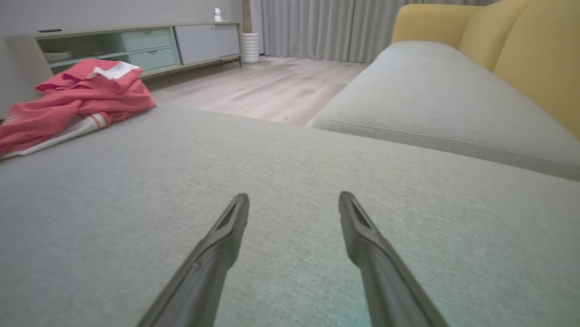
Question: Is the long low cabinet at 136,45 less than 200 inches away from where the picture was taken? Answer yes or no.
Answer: Yes

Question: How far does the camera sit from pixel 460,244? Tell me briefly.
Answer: The distance from the camera to pixel 460,244 is 15.5 centimetres.

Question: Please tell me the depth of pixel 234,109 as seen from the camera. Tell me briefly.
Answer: Pixel 234,109 has a depth from the camera of 155.6 centimetres.

